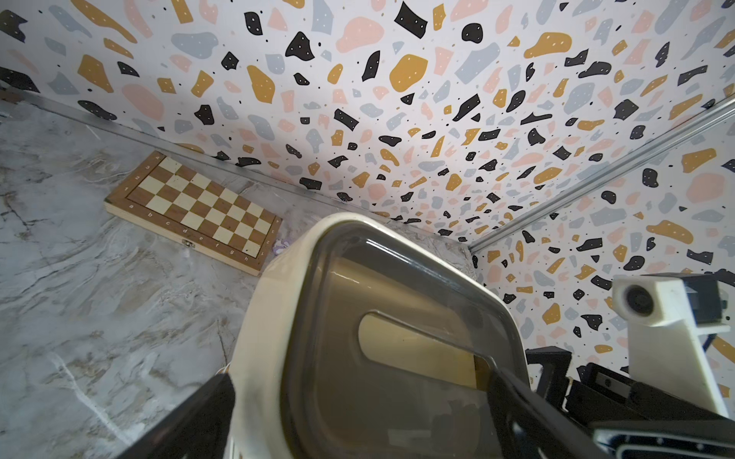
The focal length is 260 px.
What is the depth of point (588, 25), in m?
0.410
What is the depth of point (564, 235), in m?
0.763
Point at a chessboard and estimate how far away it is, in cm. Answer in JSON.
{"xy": [167, 198], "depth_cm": 42.5}
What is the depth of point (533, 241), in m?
0.832
